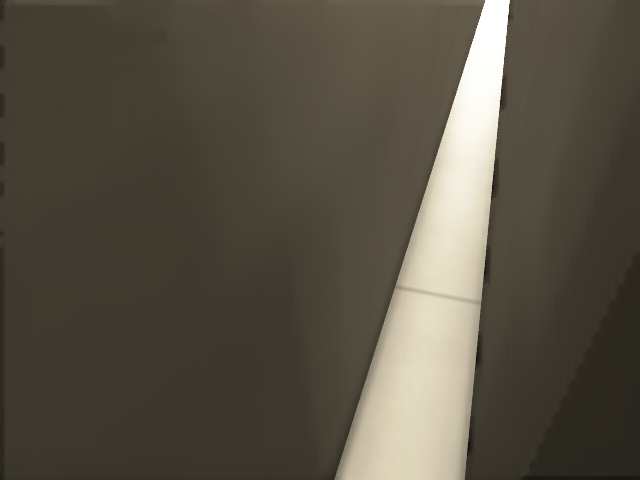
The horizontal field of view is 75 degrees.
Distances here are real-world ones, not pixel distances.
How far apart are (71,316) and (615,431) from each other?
84 millimetres

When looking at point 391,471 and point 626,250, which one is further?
point 391,471

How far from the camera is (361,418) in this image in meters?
0.310

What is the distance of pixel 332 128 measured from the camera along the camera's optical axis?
0.536 feet

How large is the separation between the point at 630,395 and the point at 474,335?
0.319m

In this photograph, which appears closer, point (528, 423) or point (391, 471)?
point (528, 423)

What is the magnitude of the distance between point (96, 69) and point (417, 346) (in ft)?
1.106

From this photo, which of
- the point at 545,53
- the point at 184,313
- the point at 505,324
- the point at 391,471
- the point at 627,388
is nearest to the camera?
the point at 627,388

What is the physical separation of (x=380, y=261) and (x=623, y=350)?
9.73 inches

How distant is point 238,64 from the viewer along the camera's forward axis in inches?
3.76

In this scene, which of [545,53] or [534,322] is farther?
[545,53]

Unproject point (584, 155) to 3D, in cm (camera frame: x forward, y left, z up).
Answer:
(10.8, -6.8, 2.2)

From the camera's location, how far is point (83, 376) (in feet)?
0.223

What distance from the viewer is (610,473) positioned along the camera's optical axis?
0.063m

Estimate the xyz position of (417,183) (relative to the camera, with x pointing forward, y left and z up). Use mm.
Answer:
(452, -105, 61)

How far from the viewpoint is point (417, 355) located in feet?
1.146

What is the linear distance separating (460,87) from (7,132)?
89.7cm

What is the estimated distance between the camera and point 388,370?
34.0 centimetres

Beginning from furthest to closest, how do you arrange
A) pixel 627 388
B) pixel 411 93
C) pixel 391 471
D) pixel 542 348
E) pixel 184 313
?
pixel 411 93, pixel 391 471, pixel 542 348, pixel 184 313, pixel 627 388

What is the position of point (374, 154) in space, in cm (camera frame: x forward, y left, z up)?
(23.8, -3.1, 4.8)

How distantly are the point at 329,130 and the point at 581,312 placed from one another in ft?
0.345

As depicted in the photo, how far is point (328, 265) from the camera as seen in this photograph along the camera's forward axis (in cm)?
18.8

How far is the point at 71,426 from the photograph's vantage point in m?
0.067
